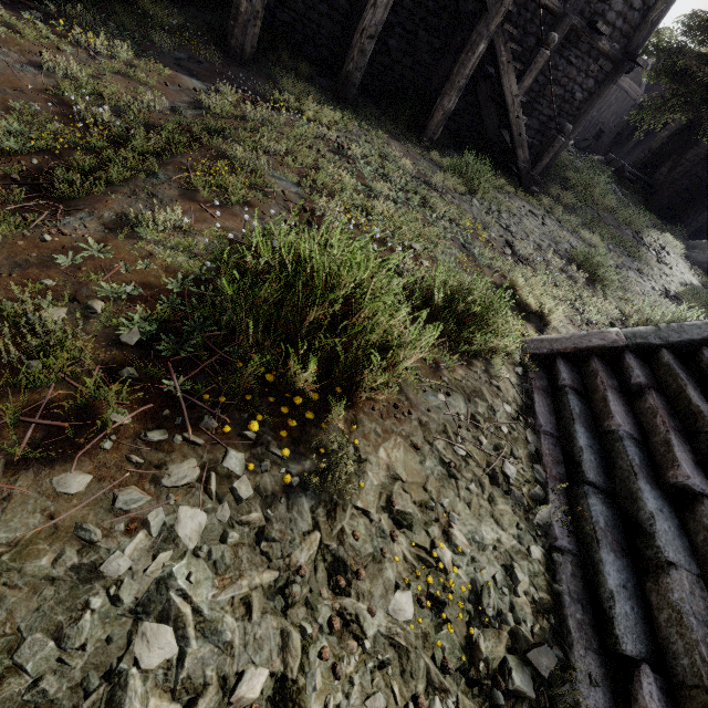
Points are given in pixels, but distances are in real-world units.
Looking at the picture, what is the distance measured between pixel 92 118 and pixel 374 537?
5.63 m

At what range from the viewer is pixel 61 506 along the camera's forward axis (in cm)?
159

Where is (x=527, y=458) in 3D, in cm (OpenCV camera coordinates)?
(154, 93, 314)

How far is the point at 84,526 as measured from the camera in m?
1.56

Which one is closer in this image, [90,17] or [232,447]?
[232,447]

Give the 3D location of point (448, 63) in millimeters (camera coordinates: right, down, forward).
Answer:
(2624, -8056, 9820)

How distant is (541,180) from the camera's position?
39.0 feet

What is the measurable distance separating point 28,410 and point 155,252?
1.52 m

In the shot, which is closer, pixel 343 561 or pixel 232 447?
pixel 343 561

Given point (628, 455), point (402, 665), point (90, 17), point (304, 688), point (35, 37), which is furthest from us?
point (90, 17)

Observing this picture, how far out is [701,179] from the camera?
889 inches

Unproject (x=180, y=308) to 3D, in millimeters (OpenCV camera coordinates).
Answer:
(-1228, -326, 2512)

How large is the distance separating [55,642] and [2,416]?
3.10 ft

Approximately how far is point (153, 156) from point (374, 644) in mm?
5153

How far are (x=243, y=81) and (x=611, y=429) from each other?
854 centimetres

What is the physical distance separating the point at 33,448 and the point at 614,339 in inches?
196

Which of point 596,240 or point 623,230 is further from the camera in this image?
point 623,230

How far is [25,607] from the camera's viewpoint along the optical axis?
1358mm

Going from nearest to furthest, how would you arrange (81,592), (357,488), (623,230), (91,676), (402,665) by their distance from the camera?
(91,676) < (81,592) < (402,665) < (357,488) < (623,230)

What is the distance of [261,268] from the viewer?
10.5ft

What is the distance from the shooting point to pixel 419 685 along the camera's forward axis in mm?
1737

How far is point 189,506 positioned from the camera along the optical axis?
179cm

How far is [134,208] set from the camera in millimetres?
3182
